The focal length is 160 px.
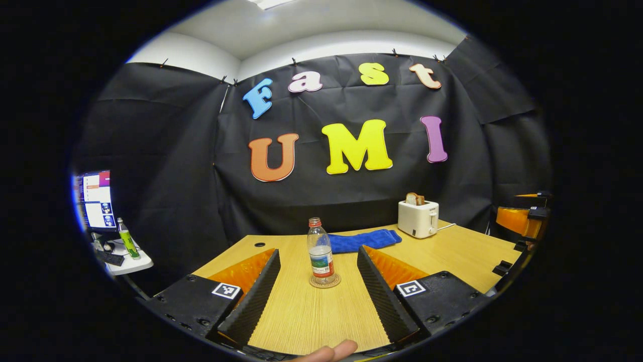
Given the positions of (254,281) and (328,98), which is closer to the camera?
(254,281)

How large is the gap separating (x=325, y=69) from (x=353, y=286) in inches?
45.99

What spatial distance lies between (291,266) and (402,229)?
0.489 m

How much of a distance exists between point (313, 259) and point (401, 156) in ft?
2.064

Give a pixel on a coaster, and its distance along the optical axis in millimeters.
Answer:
[324,281], 317 millimeters

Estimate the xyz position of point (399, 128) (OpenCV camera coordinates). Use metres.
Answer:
(0.389, -0.304, 0.674)

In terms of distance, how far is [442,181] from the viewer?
2.133 ft

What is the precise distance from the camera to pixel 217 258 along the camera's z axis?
41.5cm

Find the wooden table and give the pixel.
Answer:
(311,317)

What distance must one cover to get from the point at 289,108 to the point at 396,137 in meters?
0.588

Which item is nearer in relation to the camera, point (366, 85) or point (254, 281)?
point (254, 281)

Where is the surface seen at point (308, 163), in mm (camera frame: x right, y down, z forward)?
(-60, -103, 743)

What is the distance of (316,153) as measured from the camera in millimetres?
743

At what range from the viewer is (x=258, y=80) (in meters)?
0.811

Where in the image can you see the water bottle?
(320, 251)

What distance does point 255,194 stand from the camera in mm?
743

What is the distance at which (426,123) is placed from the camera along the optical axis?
63.3cm

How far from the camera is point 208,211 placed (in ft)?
2.189

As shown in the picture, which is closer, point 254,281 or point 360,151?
point 254,281

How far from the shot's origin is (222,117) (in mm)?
778
